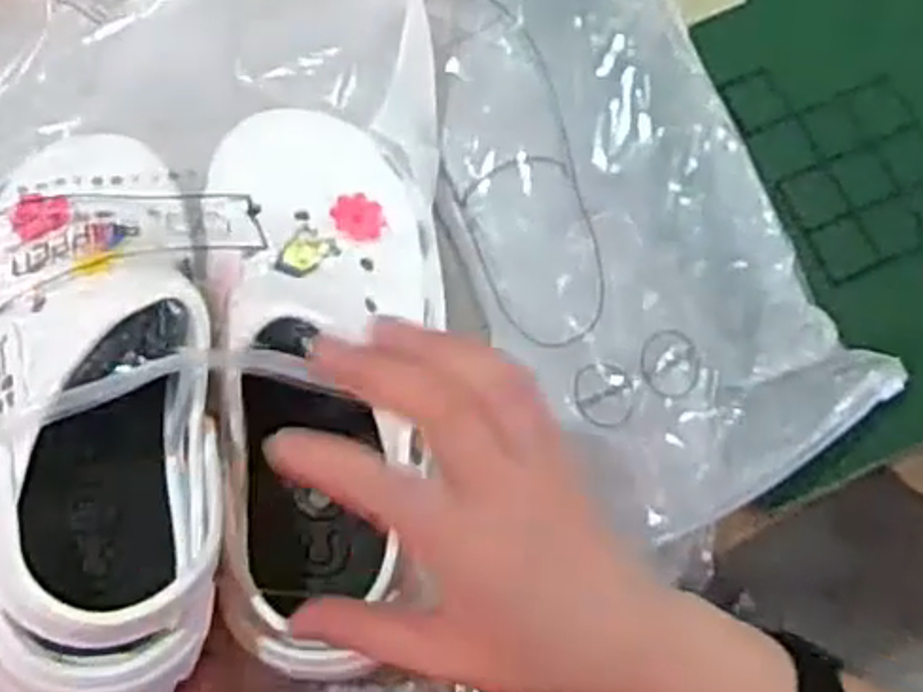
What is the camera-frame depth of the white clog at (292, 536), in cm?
46.6
